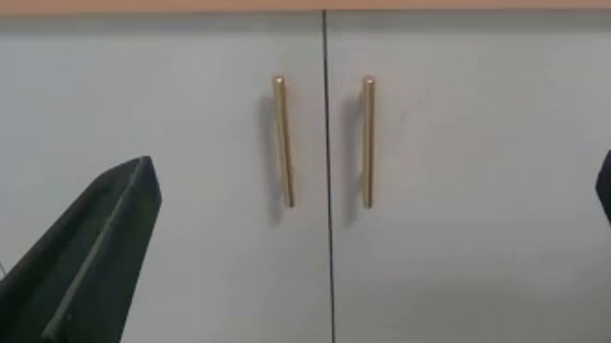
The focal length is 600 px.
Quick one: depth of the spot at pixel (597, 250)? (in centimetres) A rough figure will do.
Depth: 66 cm.
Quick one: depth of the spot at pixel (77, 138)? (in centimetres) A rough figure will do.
Depth: 61 cm.
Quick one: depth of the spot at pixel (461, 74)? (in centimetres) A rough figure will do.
Depth: 54 cm.
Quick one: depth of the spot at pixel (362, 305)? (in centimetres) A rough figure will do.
Depth: 74 cm.
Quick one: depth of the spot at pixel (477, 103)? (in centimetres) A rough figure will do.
Depth: 56 cm.
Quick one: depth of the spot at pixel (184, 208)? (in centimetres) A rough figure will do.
Depth: 66 cm.
